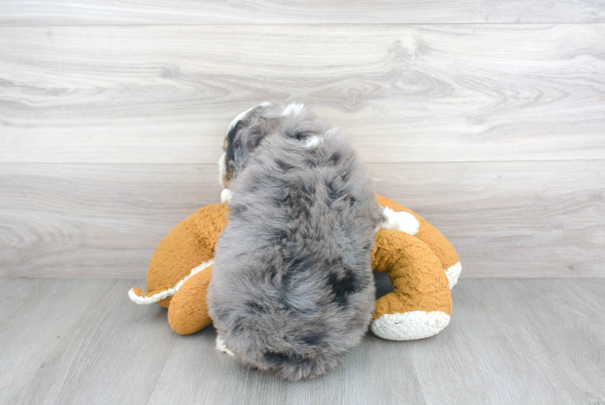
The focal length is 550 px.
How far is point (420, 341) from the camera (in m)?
0.69
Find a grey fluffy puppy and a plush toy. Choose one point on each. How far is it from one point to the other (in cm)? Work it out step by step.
Grey fluffy puppy: at (292, 244), depth ≈ 58.0 cm
Plush toy: at (390, 255), depth ≈ 69.3 cm
Offset in the image plane ≈ 12.2 cm
Depth offset = 69.3 − 58.0 = 11.3 cm
Straight-line distance = √(offset in the image plane² + depth offset²) = √(12.2² + 11.3²) = 16.6 cm
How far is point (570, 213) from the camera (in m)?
0.82
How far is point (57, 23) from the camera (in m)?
0.78
